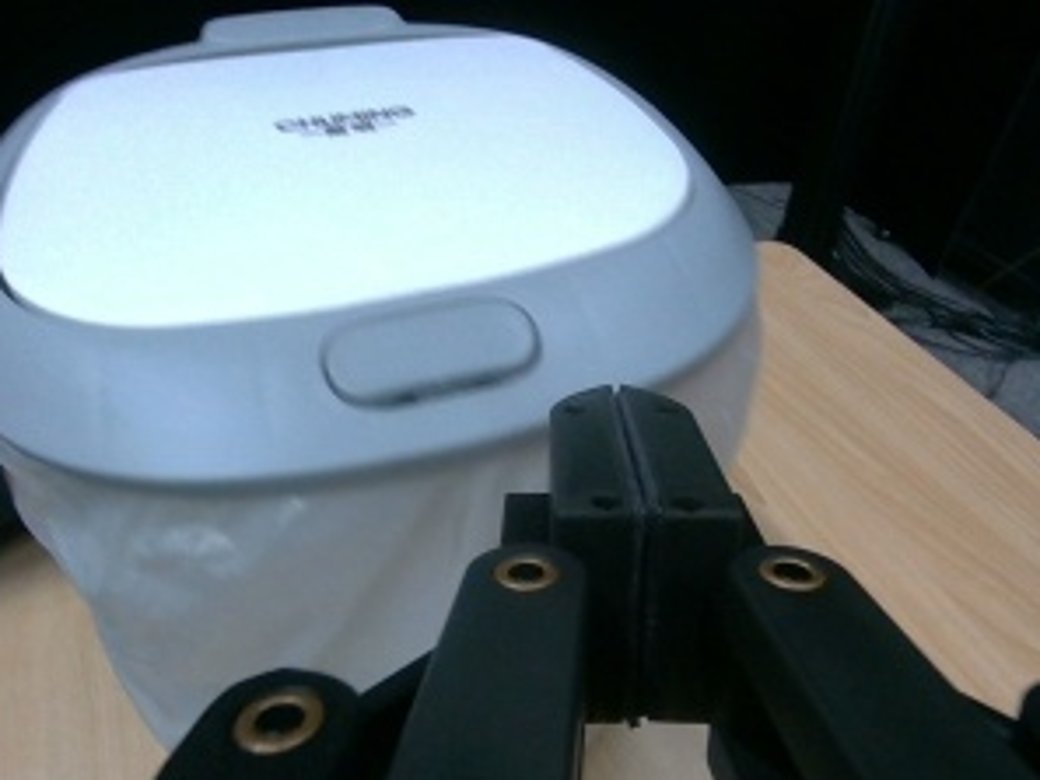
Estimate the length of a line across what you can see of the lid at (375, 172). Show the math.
Physical size ≈ 16.3 cm
Edges: (1, 216), (665, 138)
Size in pixels = √((665 − 1)² + (216 − 138)²) = 669 px
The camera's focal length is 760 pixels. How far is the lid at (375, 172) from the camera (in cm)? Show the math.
Depth = focal length × physical size ÷ size in pixels = 760 × 16.3 ÷ 669 = 18.5 cm
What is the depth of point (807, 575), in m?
0.073
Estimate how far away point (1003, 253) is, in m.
1.436
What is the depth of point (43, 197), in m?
0.178
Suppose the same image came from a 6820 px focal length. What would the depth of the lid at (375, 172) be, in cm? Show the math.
Depth = focal length × physical size ÷ size in pixels = 6820 × 16.3 ÷ 669 = 166.2 cm
